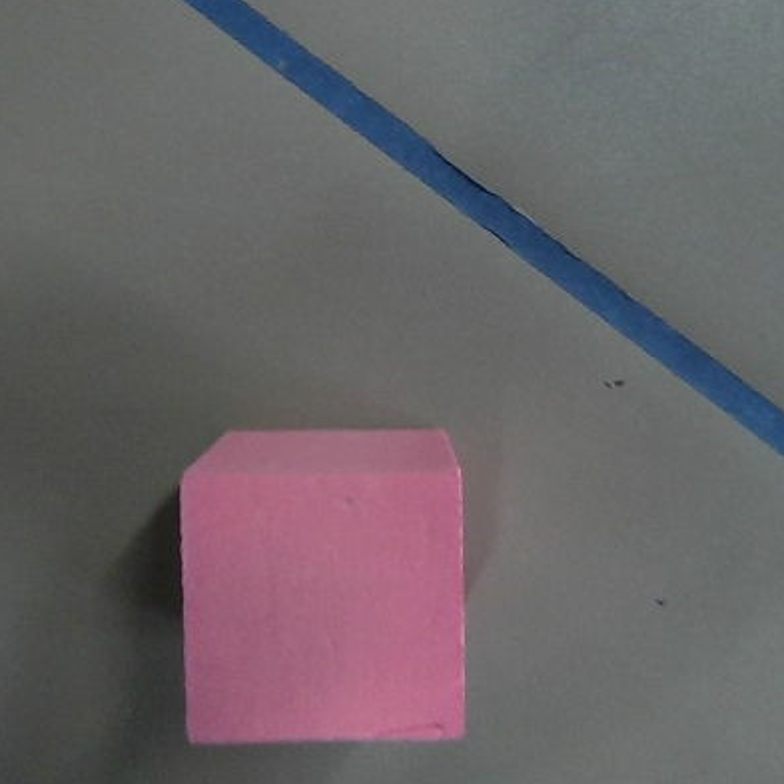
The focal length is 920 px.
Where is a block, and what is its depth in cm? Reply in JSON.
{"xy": [320, 535], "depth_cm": 20.5}
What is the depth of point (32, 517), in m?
0.261
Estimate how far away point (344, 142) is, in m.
0.258
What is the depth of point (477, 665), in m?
0.266
